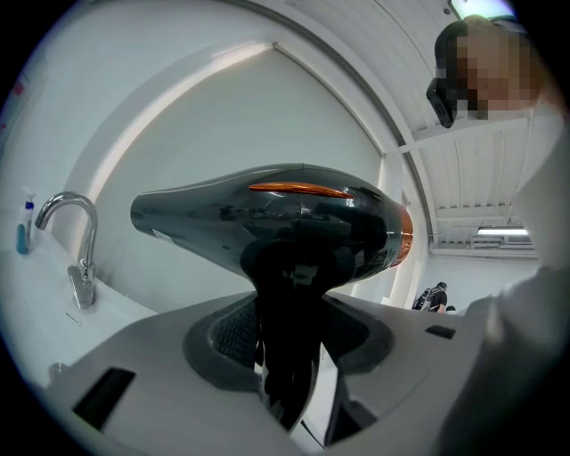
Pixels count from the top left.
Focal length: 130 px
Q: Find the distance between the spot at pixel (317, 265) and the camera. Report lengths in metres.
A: 0.070m
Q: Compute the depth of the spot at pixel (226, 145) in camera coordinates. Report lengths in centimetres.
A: 45.7cm
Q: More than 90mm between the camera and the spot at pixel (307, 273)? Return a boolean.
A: false
